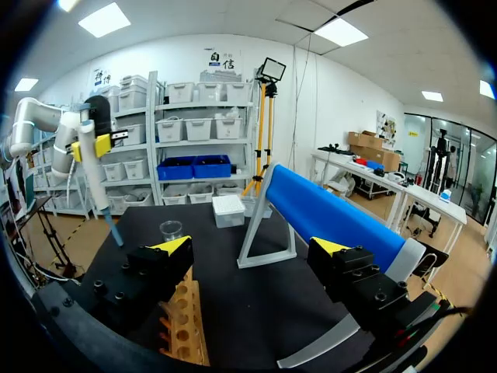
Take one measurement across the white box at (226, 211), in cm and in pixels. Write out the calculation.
Actual size ≈ 10.7 cm
Endpoints: (214, 213), (245, 208)
Apparent size = sqrt((245 - 214)^2 + (213 - 208)^2) = 31 px
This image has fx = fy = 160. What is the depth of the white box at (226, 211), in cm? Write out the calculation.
Depth = focal length * actual size / apparent size = 160 * 10.7 / 31 = 55.2 cm
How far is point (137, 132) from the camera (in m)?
1.470
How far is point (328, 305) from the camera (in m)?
0.255
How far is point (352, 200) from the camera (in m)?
2.545
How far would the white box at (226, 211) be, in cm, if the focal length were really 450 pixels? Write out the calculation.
Depth = focal length * actual size / apparent size = 450 * 10.7 / 31 = 155.3 cm
